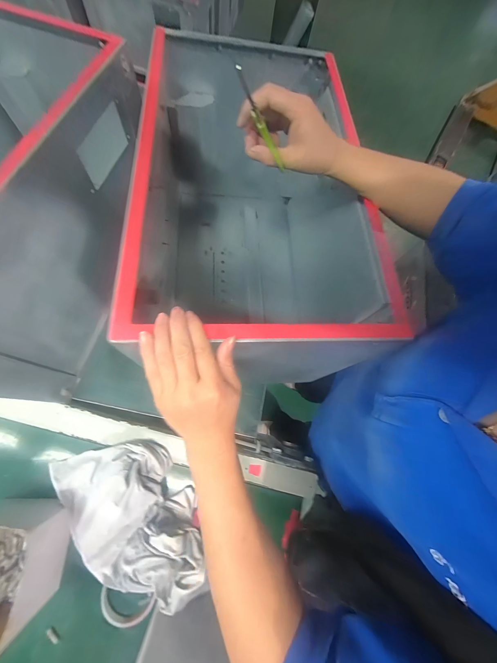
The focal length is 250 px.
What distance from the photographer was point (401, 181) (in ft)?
0.974

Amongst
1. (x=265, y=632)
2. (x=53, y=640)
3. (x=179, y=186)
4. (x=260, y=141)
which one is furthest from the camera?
(x=179, y=186)

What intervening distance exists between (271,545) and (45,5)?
86.39 inches

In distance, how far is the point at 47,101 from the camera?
0.483m

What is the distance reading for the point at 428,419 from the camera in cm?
20.6

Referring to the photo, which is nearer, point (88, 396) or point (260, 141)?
point (260, 141)

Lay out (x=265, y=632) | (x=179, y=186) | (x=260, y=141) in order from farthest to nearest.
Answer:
(x=179, y=186)
(x=260, y=141)
(x=265, y=632)

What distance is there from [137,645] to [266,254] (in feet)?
2.569

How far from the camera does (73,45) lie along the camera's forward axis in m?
0.395

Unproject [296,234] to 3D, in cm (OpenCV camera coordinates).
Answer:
(11.6, -23.5, 59.6)

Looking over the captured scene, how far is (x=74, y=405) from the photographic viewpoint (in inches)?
18.92

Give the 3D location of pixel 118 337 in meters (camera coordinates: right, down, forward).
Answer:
(-0.118, 0.005, 0.223)

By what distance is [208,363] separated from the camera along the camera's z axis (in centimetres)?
21.3

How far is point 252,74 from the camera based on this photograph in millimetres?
458

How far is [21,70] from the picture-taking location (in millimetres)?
442

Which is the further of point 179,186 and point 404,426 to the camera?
point 179,186

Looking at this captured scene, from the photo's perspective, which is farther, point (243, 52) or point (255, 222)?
point (255, 222)

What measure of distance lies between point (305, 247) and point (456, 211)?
0.306 m

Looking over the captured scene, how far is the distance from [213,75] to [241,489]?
0.661 m

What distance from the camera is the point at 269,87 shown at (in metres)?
0.240

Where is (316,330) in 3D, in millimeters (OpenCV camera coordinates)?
(69, -1, 250)

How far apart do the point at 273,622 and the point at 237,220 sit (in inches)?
28.34

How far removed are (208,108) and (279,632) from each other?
73.0cm
